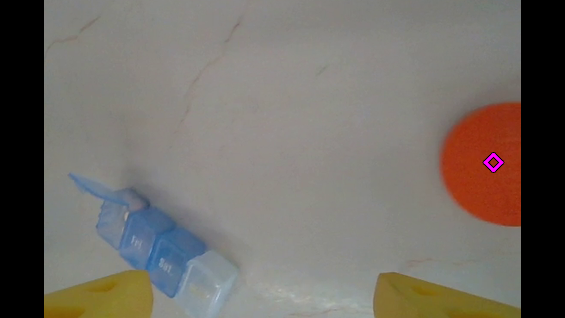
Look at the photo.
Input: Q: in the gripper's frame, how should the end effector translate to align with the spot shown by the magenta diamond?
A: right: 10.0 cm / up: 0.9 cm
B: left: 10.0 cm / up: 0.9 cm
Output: A
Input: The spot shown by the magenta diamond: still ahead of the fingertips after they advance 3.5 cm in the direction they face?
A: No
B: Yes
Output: B
